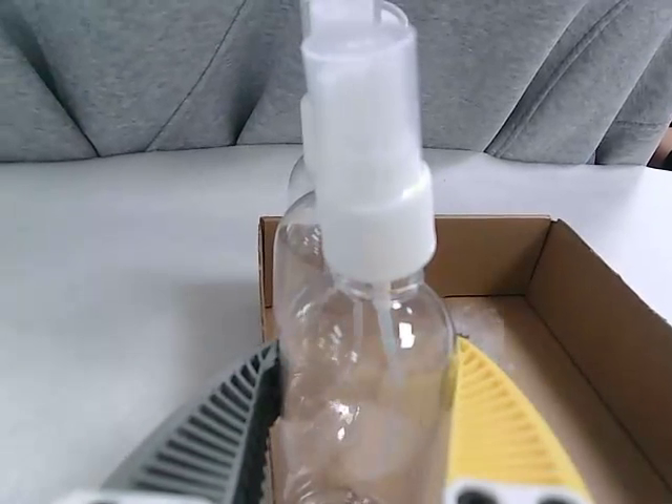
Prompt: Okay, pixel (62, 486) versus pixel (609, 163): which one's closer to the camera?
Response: pixel (62, 486)

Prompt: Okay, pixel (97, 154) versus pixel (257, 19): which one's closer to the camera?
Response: pixel (257, 19)

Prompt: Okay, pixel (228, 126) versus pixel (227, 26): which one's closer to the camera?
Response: pixel (227, 26)

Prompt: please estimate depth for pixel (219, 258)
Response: about 30.5 centimetres

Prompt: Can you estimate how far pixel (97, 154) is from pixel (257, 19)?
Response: about 18.1 centimetres

